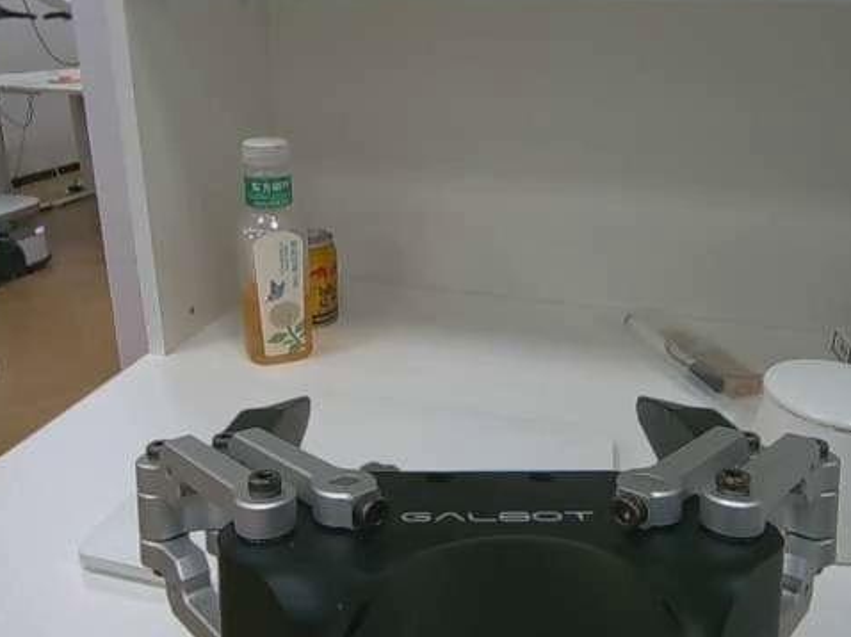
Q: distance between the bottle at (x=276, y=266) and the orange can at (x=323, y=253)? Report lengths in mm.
about 90 mm
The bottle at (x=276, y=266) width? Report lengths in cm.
about 5.3 cm
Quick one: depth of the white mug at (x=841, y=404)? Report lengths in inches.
about 16.1 in
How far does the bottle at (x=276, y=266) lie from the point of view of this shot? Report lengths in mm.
about 612 mm
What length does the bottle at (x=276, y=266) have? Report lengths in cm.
about 20.2 cm
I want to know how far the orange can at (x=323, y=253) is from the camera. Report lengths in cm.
about 69.7 cm
